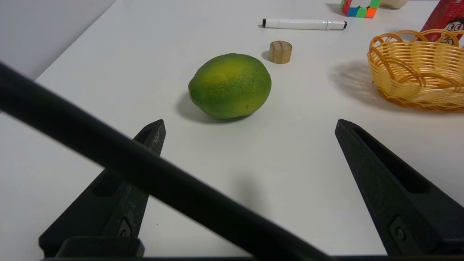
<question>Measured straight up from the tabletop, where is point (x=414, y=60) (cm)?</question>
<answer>It's 2.6 centimetres up.</answer>
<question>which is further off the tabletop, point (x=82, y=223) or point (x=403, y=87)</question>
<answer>Point (x=82, y=223) is higher.</answer>
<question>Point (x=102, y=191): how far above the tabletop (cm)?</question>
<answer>Its height is 10.5 centimetres.</answer>
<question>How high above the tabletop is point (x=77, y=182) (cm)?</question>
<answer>Its height is 0.0 centimetres.</answer>
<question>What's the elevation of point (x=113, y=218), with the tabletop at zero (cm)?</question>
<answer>Its height is 10.7 centimetres.</answer>
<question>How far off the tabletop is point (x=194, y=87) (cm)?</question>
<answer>It's 4.1 centimetres up.</answer>
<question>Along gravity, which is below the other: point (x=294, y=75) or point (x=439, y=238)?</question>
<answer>Point (x=294, y=75) is lower.</answer>
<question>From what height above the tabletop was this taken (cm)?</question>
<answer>The camera is at 17.3 centimetres.</answer>
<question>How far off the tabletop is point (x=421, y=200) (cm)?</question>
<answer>Its height is 10.8 centimetres.</answer>
